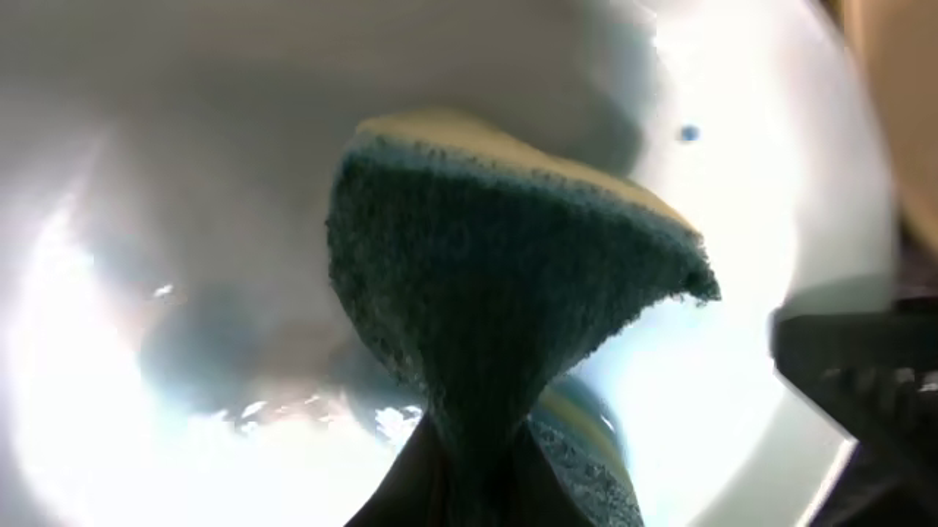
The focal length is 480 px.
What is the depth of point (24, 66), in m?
0.07
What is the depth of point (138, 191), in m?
0.08
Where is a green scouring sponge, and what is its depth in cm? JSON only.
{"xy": [506, 251], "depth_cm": 6.9}
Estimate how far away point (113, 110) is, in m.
0.08
